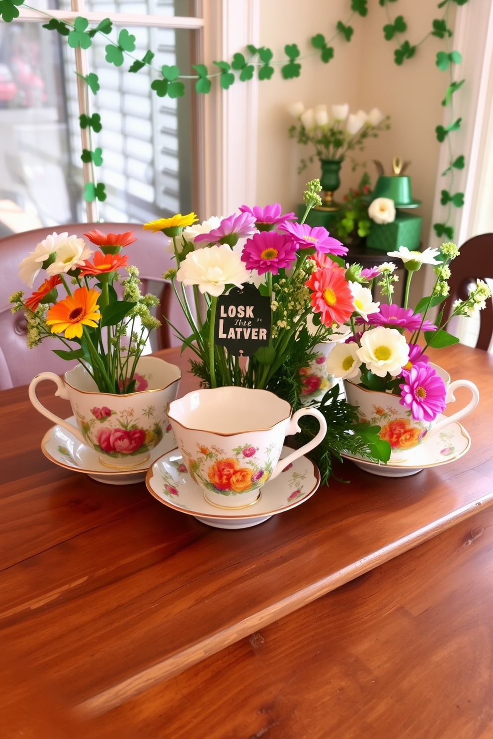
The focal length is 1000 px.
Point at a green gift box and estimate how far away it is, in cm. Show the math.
Pixel: (396, 233)
Endpoints: (367, 242), (420, 226)
Apparent size = sqrt((420 - 367)^2 + (242 - 226)^2) = 55 px
Actual size ≈ 9.6 cm
Depth = focal length * actual size / apparent size = 1000 * 9.6 / 55 = 174.5 cm
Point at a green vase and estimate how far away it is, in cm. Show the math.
Pixel: (330, 180)
Endpoints: (329, 209), (331, 159)
Apparent size = sqrt((331 - 329)^2 + (209 - 159)^2) = 50 px
Actual size ≈ 9.0 cm
Depth = focal length * actual size / apparent size = 1000 * 9.0 / 50 = 180.0 cm
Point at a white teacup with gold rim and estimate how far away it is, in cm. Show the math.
Pixel: (236, 440)
Endpoints: (178, 443), (324, 435)
Apparent size = sqrt((324 - 178)^2 + (443 - 435)^2) = 146 px
Actual size ≈ 10.9 cm
Depth = focal length * actual size / apparent size = 1000 * 10.9 / 146 = 74.7 cm
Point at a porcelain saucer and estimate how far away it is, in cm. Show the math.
Pixel: (197, 505)
Endpoints: (147, 487), (312, 493)
Apparent size = sqrt((312 - 147)^2 + (493 - 487)^2) = 165 px
Actual size ≈ 12.7 cm
Depth = focal length * actual size / apparent size = 1000 * 12.7 / 165 = 77.0 cm
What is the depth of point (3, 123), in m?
1.495
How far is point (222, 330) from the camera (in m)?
0.762
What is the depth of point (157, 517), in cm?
76.8
